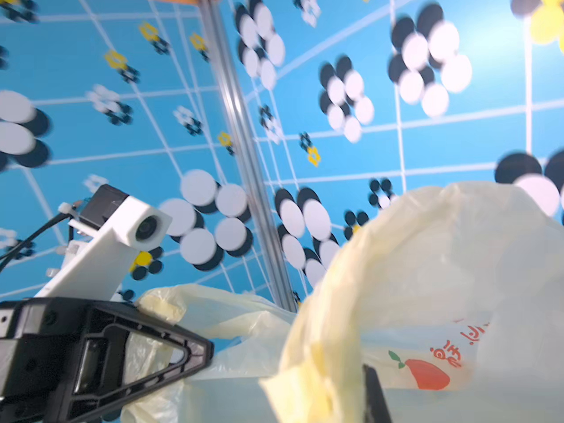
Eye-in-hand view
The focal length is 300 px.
Question: Which would the camera see as farther away: point (422, 49) or point (9, 3)?
Answer: point (9, 3)

Question: Which of point (9, 247) and point (129, 370) is the camera farther from?
Answer: point (9, 247)

Question: Depth reading at point (298, 75), in centimeters? Leave out the unit.
Answer: 59.4

